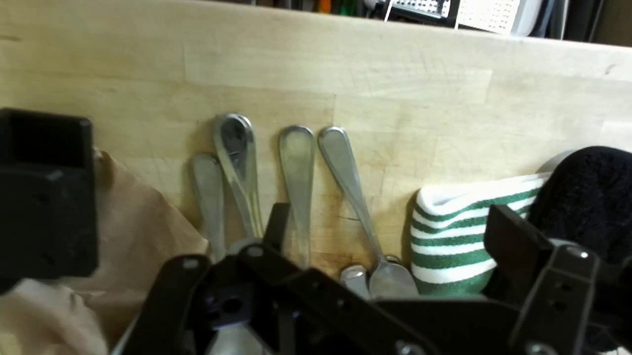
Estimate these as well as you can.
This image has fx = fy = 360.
Next, the distance between the black mitt at (x=588, y=206) and the metal spoon at (x=355, y=194). Measure in inches.
6.4 inches

Please estimate how far the spot at (x=130, y=70) lies from the spot at (x=451, y=226). Measure in inches.
9.0 inches

What's farther from the viewpoint: the metal spoon at (x=355, y=194) or the spot at (x=531, y=269)?
the metal spoon at (x=355, y=194)

What is the depth value of the spot at (x=514, y=269)? Measure in inches.
5.4 inches

